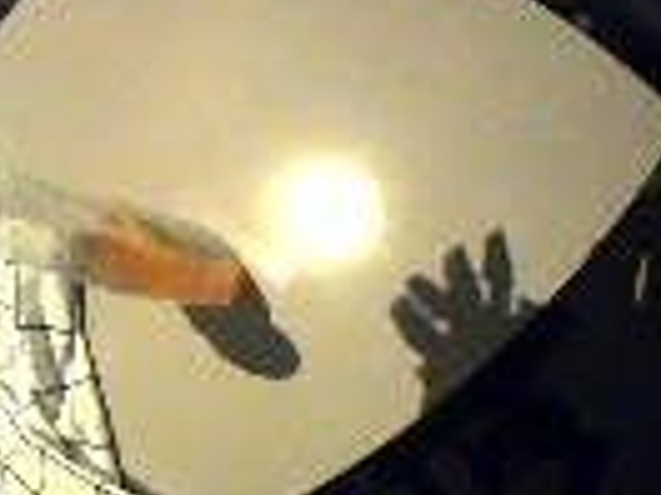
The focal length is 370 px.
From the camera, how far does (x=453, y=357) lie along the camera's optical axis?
22.1cm

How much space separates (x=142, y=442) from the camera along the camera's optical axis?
10.04 inches

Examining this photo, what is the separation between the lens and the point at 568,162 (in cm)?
22.2

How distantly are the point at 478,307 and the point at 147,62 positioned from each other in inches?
14.28

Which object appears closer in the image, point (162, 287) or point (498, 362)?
point (162, 287)

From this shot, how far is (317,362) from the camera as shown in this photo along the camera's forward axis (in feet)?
0.78

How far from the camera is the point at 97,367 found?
10.82 inches

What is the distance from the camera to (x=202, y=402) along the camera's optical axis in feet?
0.82

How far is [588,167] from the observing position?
21.8 centimetres

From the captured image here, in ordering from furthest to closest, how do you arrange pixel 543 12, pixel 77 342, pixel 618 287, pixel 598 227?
1. pixel 618 287
2. pixel 77 342
3. pixel 543 12
4. pixel 598 227

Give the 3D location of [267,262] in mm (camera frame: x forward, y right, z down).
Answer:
(256, -43, 11)

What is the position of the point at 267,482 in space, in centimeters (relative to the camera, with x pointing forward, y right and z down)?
(23.1, -3.8, 16.1)

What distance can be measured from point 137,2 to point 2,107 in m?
0.26

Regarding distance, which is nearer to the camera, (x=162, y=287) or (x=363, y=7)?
(x=162, y=287)

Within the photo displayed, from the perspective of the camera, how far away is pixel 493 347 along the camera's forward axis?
21.7 cm

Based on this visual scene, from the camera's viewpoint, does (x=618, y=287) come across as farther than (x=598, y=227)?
Yes

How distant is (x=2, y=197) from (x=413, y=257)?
0.707ft

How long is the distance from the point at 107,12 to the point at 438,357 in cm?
50.7

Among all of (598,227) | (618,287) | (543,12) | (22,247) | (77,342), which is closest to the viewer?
(22,247)

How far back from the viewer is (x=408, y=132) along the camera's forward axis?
249 millimetres

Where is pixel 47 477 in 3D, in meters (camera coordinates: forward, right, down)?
(0.229, -0.224, 0.200)

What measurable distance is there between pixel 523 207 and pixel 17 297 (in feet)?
1.28

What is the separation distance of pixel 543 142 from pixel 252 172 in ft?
0.67
